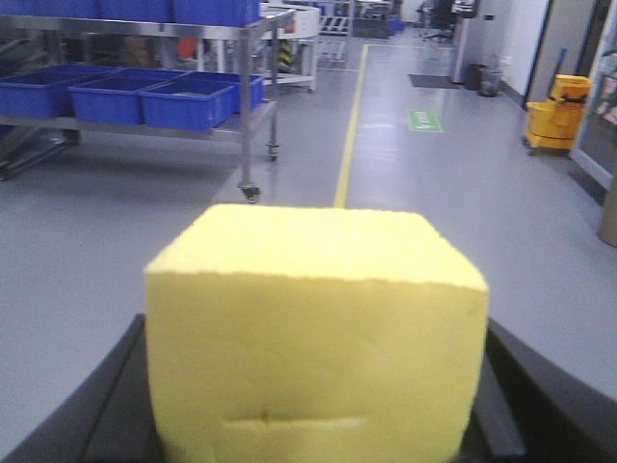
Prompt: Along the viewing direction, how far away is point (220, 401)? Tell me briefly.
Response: The depth is 0.08 meters.

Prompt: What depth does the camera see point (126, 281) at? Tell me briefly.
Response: Approximately 1.81 meters.

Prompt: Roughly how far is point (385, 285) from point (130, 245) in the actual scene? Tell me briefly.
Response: Approximately 2.13 meters.

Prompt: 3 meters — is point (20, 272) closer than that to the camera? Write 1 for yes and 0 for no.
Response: 1

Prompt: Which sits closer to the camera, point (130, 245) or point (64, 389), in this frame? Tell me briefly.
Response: Point (64, 389) is closer to the camera.

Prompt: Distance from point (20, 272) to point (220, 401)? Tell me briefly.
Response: Somewhere around 2.08 meters.

